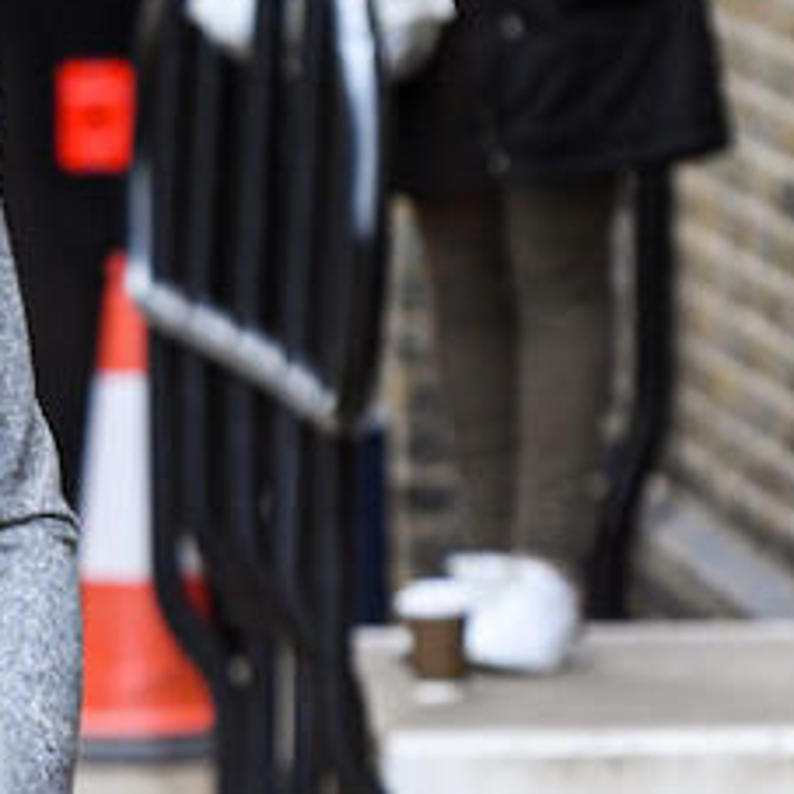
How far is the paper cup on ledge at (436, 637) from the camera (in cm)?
1552.9
